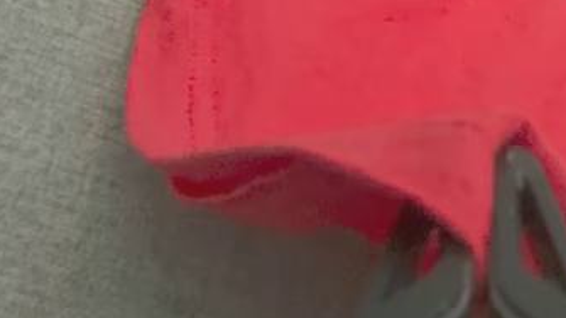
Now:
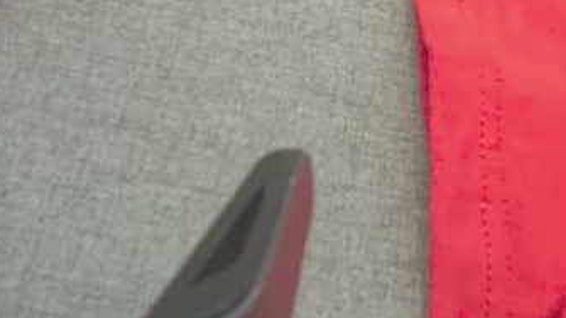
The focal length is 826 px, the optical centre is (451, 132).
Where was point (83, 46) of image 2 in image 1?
out of view
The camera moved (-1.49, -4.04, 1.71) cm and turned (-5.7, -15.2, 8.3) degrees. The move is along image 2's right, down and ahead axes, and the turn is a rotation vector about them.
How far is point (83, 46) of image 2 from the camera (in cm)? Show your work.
In image 1: out of view, so can't triangulate
Depth by eye ~ 16.8 cm
